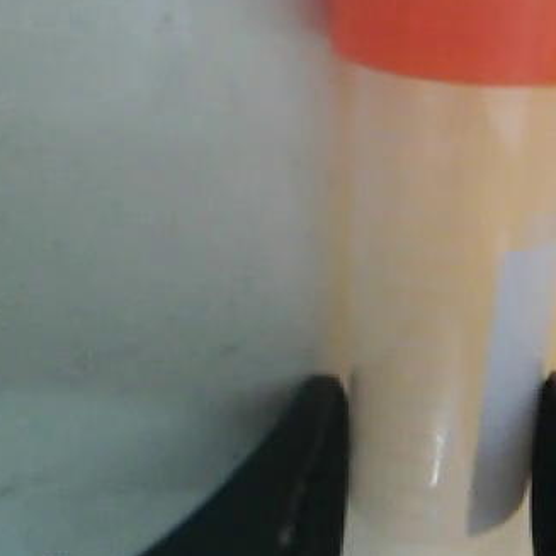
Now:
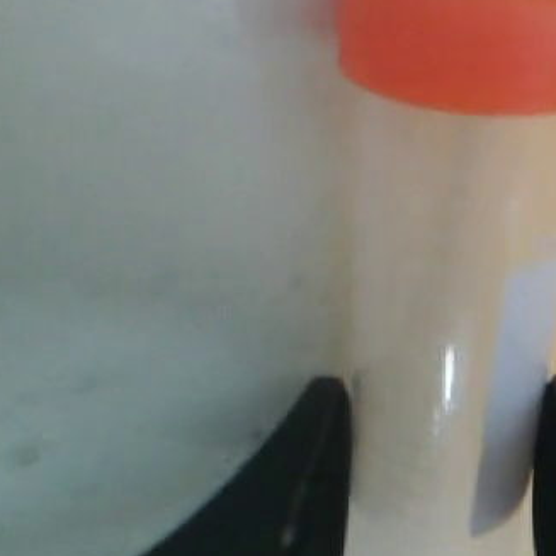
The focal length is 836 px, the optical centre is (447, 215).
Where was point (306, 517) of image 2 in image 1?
on the gripper
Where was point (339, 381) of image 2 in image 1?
on the gripper
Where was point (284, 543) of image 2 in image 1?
on the gripper
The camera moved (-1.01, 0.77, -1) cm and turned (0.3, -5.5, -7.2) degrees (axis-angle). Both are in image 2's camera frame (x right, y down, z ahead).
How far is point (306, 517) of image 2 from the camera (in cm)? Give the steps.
In image 1: it moves with the camera, so can't triangulate
Depth by eye: about 8.2 cm
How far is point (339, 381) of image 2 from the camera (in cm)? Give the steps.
In image 1: it moves with the camera, so can't triangulate
Depth by eye: about 11.4 cm
